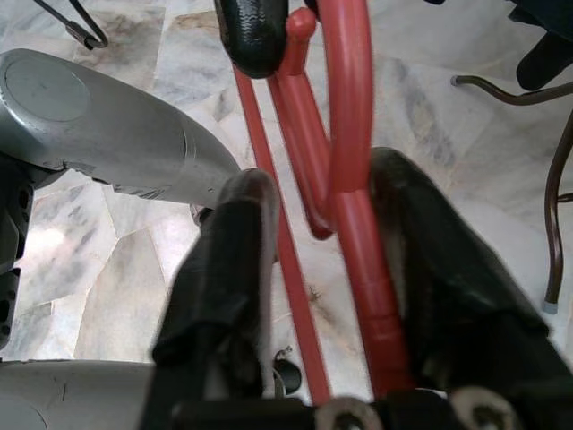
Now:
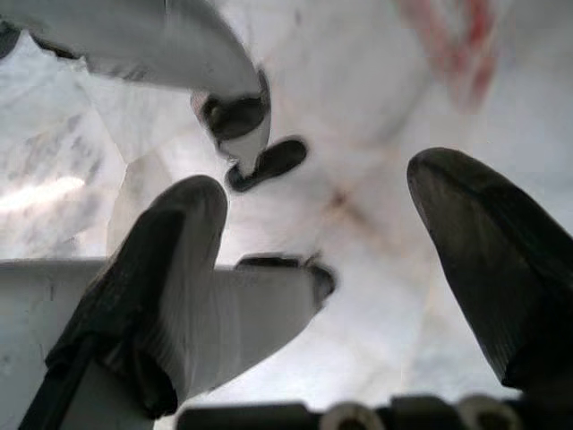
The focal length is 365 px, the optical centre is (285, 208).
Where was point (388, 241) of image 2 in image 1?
[354, 344]
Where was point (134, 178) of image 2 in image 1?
[123, 252]
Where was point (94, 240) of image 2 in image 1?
[72, 307]
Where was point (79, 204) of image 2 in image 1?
[63, 270]
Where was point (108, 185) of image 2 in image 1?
[97, 255]
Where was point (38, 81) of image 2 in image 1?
hidden
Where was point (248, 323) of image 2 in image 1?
out of view
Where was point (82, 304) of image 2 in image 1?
on the gripper
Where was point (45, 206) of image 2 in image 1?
[29, 267]
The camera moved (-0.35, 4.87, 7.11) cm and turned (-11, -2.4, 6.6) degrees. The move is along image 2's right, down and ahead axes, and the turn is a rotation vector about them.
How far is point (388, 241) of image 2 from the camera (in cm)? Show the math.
Same point in image 1: (354, 344)
Lens distortion: small
Corrected for the turn = (354, 344) rotated by (11, 2.4, -6.6) degrees = (377, 261)
Shift in y = 261 - 241 = 20 px
Pixels from centre = 261 - 208 = 53 px
Depth = (focal length * move down - pixels from centre * move ahead) / shift = (365 * 4.87 - 53 * 7.11) / 20 = (1777.55 - 376.83) / 20 = 1400.72 / 20 = 70.0 cm
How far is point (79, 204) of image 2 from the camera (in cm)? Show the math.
Same point in image 1: (63, 270)
Lens distortion: small
Corrected for the turn = (63, 270) rotated by (11, 2.4, -6.6) degrees = (92, 222)
Shift in y = 222 - 204 = 18 px
Pixels from centre = 222 - 208 = 14 px
Depth = (focal length * move down - pixels from centre * move ahead) / shift = (365 * 4.87 - 14 * 7.11) / 18 = (1777.55 - 99.54) / 18 = 1678.01 / 18 = 93.2 cm
